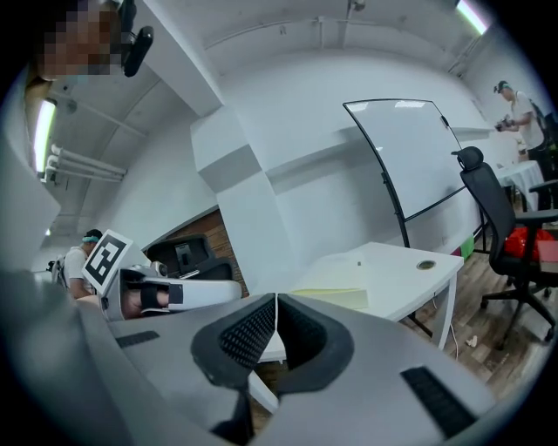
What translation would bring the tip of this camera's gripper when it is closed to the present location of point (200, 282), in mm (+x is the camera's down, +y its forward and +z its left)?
(3, 8, 72)

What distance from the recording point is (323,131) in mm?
833

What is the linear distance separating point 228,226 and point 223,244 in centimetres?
27.6

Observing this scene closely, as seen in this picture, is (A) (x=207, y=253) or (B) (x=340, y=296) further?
(A) (x=207, y=253)

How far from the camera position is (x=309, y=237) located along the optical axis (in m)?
0.988

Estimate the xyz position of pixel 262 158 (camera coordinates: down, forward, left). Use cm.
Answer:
(-49.4, 89.2, 11.8)

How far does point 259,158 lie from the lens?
0.894m

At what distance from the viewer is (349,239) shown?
942mm

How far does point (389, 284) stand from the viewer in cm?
30.7

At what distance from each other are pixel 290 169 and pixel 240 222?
566 millimetres

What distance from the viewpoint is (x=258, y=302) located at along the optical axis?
0.094 meters

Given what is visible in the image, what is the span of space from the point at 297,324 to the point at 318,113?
127.2cm

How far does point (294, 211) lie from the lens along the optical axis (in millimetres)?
1005

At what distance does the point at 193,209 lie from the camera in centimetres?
100.8

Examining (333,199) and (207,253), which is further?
(333,199)

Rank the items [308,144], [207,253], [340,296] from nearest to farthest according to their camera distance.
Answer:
1. [340,296]
2. [207,253]
3. [308,144]

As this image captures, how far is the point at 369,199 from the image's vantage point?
91.5 centimetres

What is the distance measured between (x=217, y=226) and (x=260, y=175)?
0.586 meters

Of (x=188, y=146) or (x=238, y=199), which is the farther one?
(x=188, y=146)

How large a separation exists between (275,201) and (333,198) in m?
0.454

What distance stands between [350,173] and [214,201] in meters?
1.099

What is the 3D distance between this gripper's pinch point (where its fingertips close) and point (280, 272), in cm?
77.6

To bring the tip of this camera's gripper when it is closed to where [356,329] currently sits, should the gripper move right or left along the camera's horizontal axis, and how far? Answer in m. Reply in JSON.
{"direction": "right", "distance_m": 0.047}

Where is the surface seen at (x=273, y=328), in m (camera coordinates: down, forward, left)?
(0.088, 0.097, 0.005)

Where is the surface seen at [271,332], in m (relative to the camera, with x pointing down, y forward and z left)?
(0.091, 0.095, 0.006)

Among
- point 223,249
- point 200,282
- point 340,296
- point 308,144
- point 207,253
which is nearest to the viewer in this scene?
point 200,282

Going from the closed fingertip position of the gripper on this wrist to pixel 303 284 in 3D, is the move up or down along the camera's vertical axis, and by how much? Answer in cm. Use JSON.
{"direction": "down", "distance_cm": 13.5}
